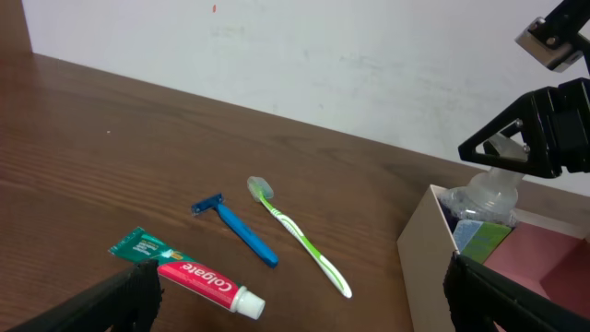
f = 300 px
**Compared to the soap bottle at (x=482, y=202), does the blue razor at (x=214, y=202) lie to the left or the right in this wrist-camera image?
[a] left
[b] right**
a

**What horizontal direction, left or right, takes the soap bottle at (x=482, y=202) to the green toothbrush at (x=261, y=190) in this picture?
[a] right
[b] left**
b

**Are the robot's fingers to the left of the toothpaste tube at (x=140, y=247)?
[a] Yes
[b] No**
b

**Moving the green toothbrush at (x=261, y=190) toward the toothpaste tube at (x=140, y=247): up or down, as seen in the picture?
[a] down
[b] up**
a

